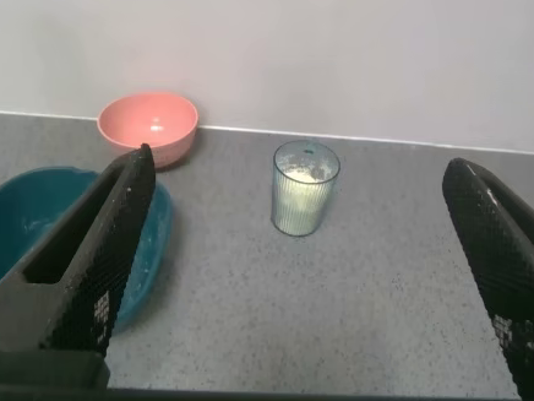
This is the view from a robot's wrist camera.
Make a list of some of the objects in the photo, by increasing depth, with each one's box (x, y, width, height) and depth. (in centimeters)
- ribbed glass cup: [272, 141, 68, 94], 51.7 cm
- pink bowl: [97, 92, 101, 76], 65.7 cm

